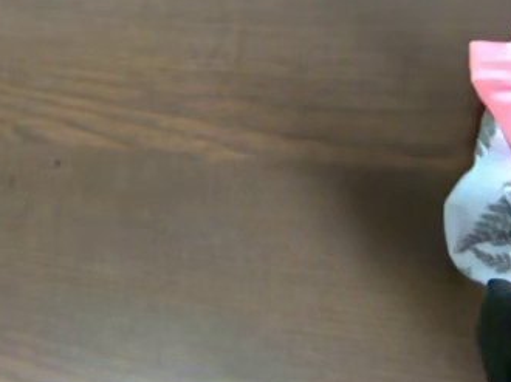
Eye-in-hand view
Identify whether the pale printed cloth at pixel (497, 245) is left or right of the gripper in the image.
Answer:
The answer is right.
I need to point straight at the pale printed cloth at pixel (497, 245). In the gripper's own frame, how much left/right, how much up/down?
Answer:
Shift 172 millimetres right and 128 millimetres down.
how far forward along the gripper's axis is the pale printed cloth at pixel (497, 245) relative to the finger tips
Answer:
About 193 millimetres.
